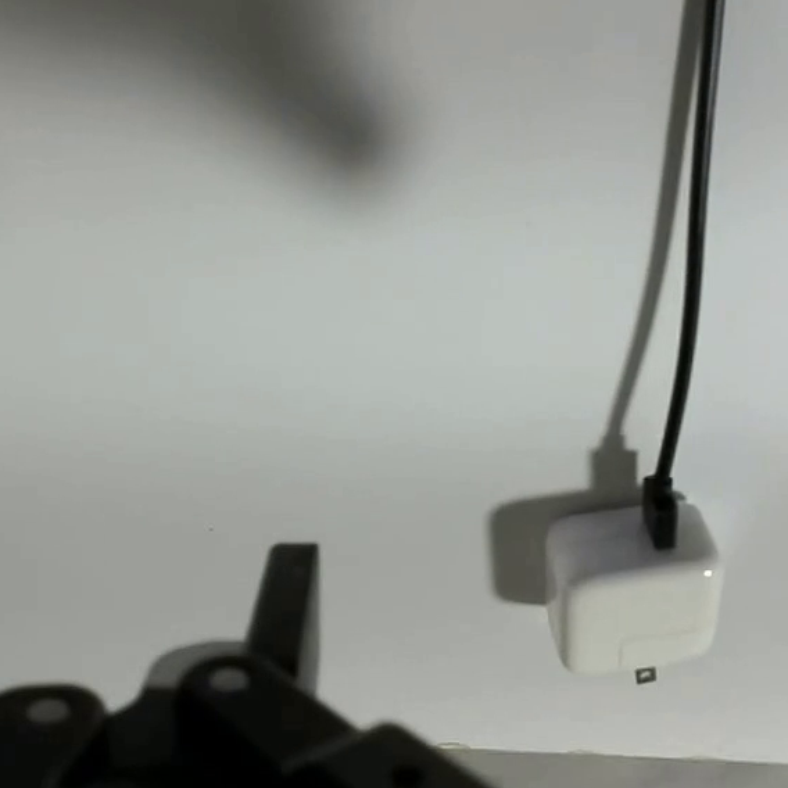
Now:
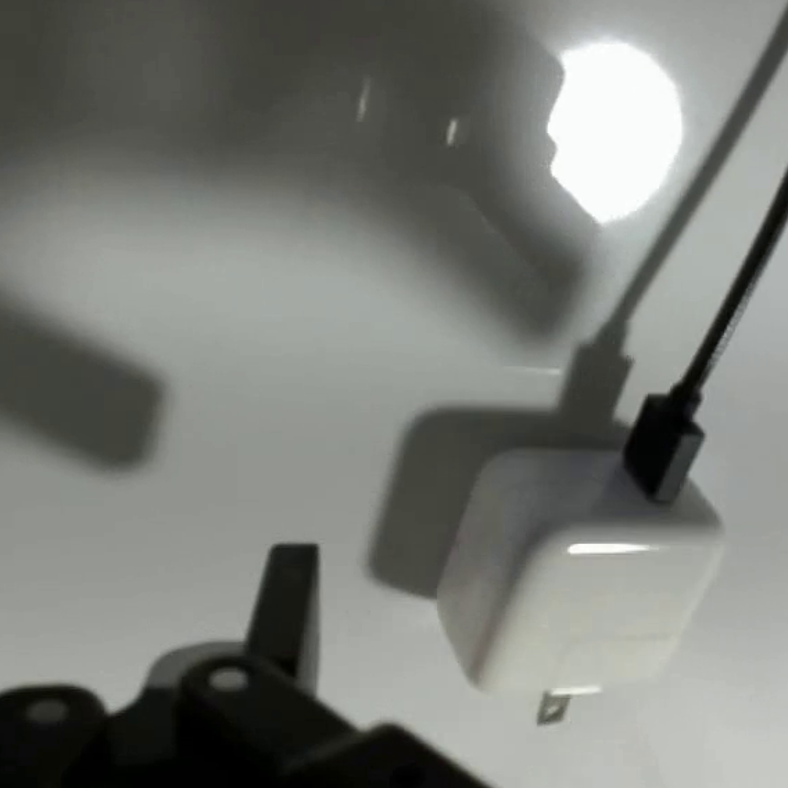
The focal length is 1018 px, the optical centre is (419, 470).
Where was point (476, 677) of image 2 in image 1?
[565, 661]
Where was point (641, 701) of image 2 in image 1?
[755, 648]
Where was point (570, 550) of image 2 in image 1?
[598, 588]
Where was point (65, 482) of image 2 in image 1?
hidden
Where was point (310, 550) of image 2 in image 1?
on the gripper
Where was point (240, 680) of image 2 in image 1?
on the gripper
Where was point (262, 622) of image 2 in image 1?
on the gripper
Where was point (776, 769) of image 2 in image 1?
out of view
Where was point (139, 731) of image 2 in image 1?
on the gripper
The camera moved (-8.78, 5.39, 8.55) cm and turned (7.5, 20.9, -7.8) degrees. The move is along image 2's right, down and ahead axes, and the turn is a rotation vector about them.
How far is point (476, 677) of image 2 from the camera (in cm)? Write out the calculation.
Same point in image 1: (565, 661)
Lens distortion: small
With the camera's turn undone = (565, 661) rotated by (-7.5, -20.9, 7.8) degrees = (149, 803)
Parallax in x = 149 − 476 = -327 px
Pixels from centre = 149 − 419 = -270 px
Depth = (focal length × move right − pixels from centre × move ahead) / parallax = (1018 × (-8.78) − (-270) × 8.55) / (-327) = (-8938.04 − (-2308.5)) / (-327) = -6629.54 / (-327) = 20.3 cm
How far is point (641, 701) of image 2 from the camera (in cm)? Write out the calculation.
Same point in image 1: (755, 648)
Lens distortion: small
With the camera's turn undone = (755, 648) rotated by (-7.5, -20.9, 7.8) degrees = (342, 797)
Parallax in x = 342 − 641 = -299 px
Pixels from centre = 342 − 419 = -77 px
Depth = (focal length × move right − pixels from centre × move ahead) / parallax = (1018 × (-8.78) − (-77) × 8.55) / (-299) = (-8938.04 − (-658.35)) / (-299) = -8279.69 / (-299) = 27.7 cm
